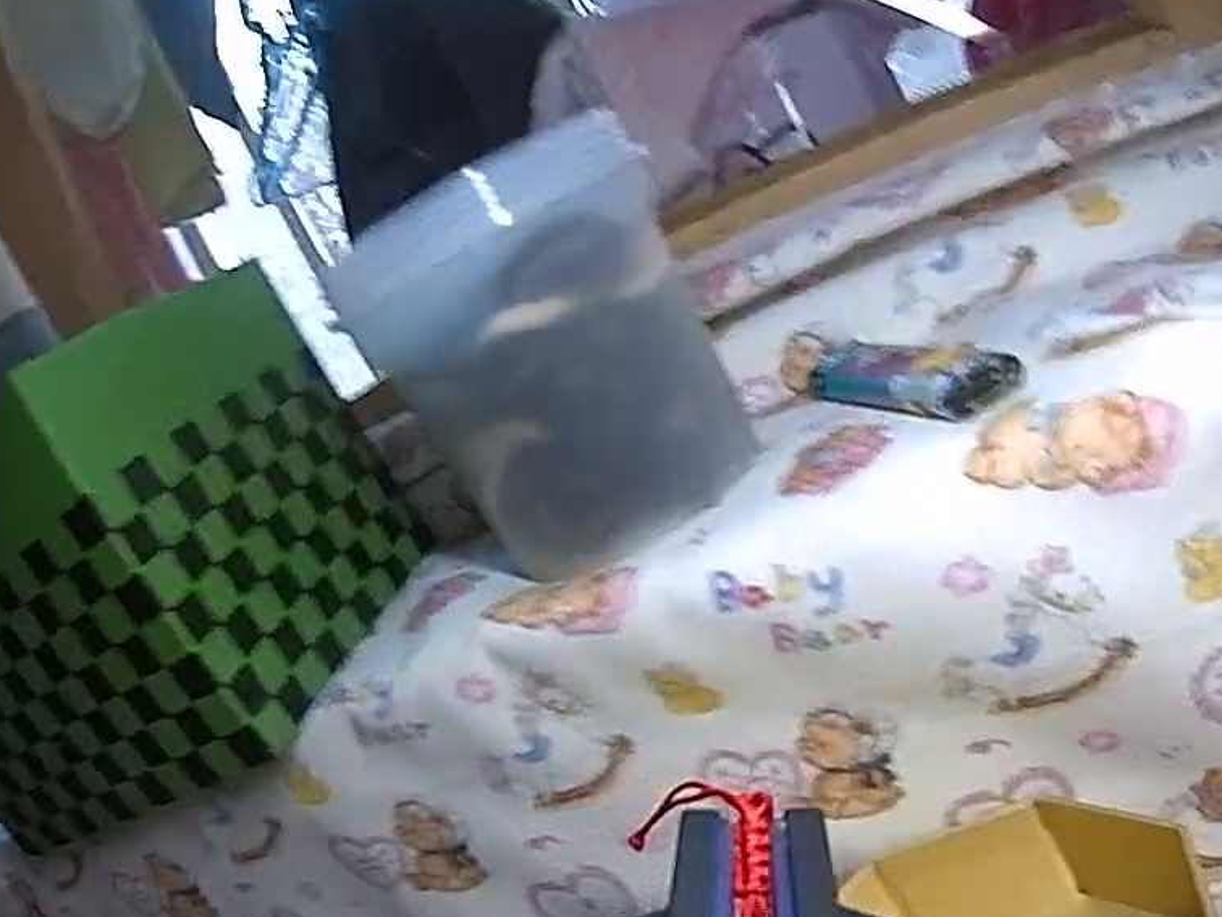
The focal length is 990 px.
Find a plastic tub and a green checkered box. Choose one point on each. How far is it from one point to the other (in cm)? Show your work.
Plastic tub: at (526, 304), depth ~ 22.7 cm
Green checkered box: at (112, 604), depth ~ 23.5 cm
Gap across the image ~ 14.3 cm
Depth gap = 23.5 - 22.7 = 0.8 cm
Straight-line distance = sqrt(gap across the image**2 + depth gap**2) = sqrt(14.3**2 + 0.8**2) = 14.3 cm
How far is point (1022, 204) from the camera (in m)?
0.286
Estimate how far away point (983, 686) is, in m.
0.233
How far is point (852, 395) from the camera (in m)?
0.264
